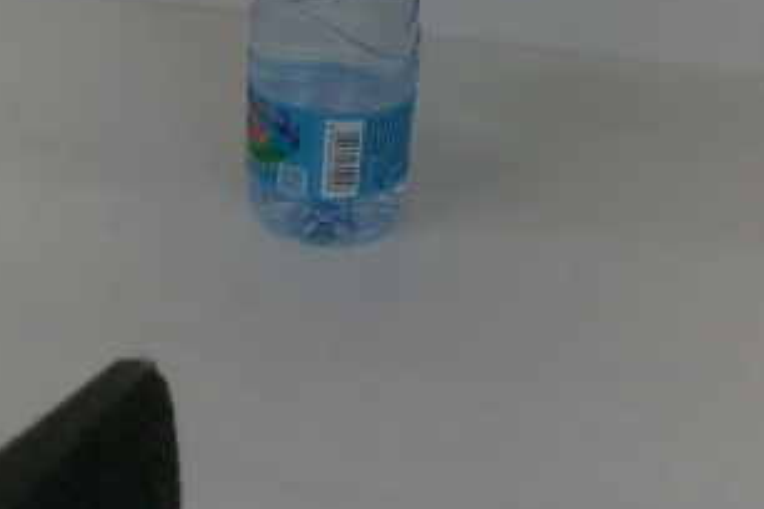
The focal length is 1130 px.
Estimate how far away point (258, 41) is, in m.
0.431
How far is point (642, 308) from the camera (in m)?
0.442
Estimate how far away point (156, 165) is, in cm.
49.5
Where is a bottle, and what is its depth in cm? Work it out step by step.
Position in the image: (335, 16)
Endpoints: (250, 16), (417, 26)
Size in the image = sqrt((417 - 250)^2 + (26 - 16)^2) = 167 px
Physical size: about 6.4 cm
Depth = focal length * physical size / size in the image = 1130 * 6.4 / 167 = 43.3 cm
